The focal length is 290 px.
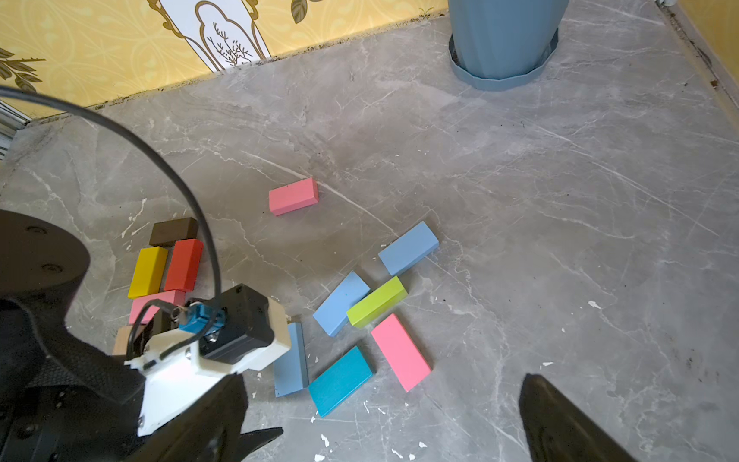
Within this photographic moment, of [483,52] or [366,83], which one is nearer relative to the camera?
[483,52]

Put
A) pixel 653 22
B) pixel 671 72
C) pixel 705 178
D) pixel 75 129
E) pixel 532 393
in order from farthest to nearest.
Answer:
pixel 75 129 > pixel 653 22 > pixel 671 72 > pixel 705 178 > pixel 532 393

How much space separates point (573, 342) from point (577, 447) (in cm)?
24.0

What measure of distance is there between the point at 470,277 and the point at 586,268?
10.9 centimetres

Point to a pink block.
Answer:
(168, 296)

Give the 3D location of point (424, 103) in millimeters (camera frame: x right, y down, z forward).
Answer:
(76, -163, 395)

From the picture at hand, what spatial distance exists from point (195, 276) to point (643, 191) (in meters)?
0.511

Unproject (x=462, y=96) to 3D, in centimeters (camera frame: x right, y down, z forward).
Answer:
(12.5, -16.8, 38.6)

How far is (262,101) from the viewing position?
0.470 m

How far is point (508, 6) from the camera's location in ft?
0.923

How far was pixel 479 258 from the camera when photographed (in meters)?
0.305

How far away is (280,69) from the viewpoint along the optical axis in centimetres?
49.0

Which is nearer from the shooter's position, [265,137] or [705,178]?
[705,178]

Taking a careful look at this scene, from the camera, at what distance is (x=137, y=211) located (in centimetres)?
43.8

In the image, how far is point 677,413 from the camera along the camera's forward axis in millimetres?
229

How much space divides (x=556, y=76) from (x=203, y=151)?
508 millimetres

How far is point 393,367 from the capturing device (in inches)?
10.74

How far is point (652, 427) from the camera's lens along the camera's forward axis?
22.9 centimetres
